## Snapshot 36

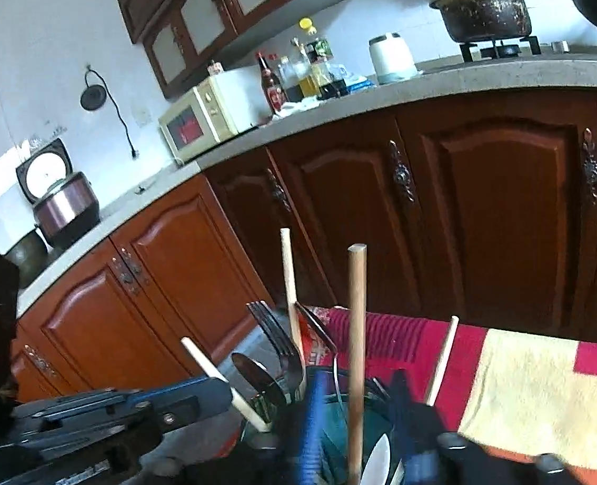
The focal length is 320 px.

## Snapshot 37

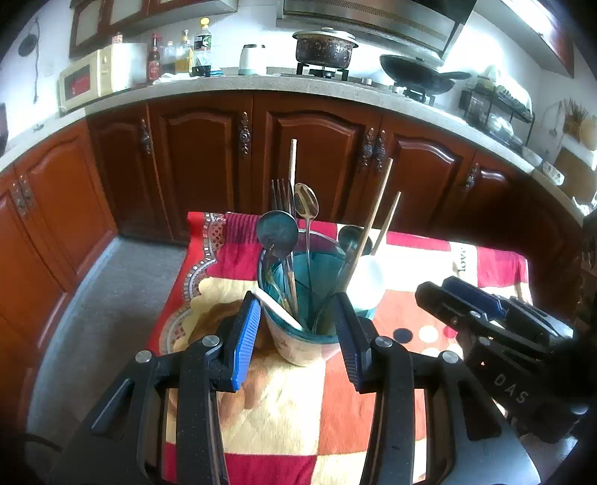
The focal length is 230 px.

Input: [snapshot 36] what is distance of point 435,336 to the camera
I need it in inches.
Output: 11.7
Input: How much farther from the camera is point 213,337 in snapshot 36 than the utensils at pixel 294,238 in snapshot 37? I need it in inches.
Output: 39.7
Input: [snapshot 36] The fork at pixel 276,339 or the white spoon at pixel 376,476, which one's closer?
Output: white spoon
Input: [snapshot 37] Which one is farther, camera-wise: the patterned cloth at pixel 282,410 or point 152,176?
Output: point 152,176
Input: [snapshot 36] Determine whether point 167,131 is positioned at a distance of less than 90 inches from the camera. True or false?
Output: true
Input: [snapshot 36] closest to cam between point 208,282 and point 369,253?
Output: point 369,253
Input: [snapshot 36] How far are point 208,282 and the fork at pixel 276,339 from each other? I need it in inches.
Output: 41.9
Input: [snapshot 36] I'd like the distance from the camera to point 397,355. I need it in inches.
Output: 12.5
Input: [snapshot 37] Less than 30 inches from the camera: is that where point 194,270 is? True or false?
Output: true
